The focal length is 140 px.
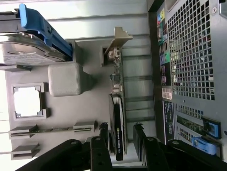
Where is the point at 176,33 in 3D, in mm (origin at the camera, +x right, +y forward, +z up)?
(86, 187, 72)

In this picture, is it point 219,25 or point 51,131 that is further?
point 51,131

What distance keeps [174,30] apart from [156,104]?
12.7cm

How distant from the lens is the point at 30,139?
0.842 feet

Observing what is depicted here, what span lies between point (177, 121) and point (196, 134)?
2.75 inches

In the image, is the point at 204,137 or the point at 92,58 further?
the point at 92,58

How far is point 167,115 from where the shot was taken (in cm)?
25.2

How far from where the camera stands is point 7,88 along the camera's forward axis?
255 millimetres

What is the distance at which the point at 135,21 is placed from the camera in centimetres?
25.8

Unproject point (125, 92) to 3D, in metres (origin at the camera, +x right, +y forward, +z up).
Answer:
(0.024, 0.264, -0.010)

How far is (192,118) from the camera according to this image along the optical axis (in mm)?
171

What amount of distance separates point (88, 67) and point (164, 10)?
0.510 ft

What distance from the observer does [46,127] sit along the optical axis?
0.841ft

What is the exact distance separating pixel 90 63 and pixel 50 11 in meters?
0.122

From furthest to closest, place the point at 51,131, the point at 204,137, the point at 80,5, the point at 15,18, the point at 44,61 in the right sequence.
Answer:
1. the point at 80,5
2. the point at 51,131
3. the point at 44,61
4. the point at 204,137
5. the point at 15,18

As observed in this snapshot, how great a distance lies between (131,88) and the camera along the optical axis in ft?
0.863

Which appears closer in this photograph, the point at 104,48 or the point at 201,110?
the point at 201,110

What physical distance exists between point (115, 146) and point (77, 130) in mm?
77

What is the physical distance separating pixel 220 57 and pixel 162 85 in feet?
0.423

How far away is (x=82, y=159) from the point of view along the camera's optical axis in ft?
0.313

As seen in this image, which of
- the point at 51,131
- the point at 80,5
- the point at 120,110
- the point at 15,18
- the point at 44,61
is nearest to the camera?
the point at 15,18

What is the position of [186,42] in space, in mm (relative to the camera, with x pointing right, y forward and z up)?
(89, 167, 53)

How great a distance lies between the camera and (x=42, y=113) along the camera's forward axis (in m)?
0.246
